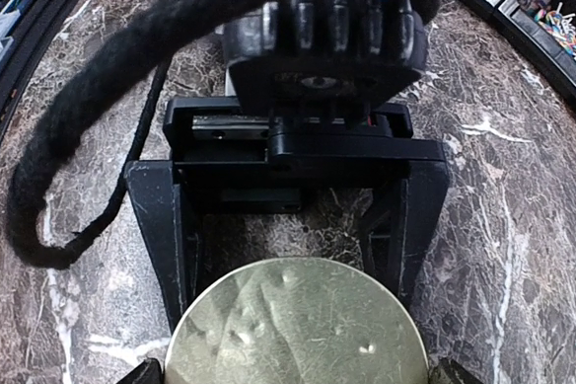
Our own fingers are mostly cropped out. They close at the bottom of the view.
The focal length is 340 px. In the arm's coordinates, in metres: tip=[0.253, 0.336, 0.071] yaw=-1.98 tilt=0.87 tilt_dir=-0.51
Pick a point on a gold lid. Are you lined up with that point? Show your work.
Gold lid: at (297, 352)
Where the gripper would land if lowered vertically: (298, 381)
Error right in the image ≈ -0.001 m
Error up in the image ≈ 0.009 m
Image right, in the arm's axes = (cos(yaw), sin(yaw)) = (cos(-1.98), sin(-1.98)) = (-0.398, -0.917)
Image up, in the arm's axes = (-sin(yaw), cos(yaw)) = (0.917, -0.398)
Move = error right × image right + error up × image up = -0.001 × (-0.398, -0.917) + 0.009 × (0.917, -0.398) = (0.009, -0.003) m
Target = tip + move = (0.253, 0.336) + (0.009, -0.003) = (0.262, 0.333) m
Length of the move = √(0.009² + (-0.003)²) = 0.009 m
Lined up (within 0.02 m)? 0.009 < 0.02, so yes
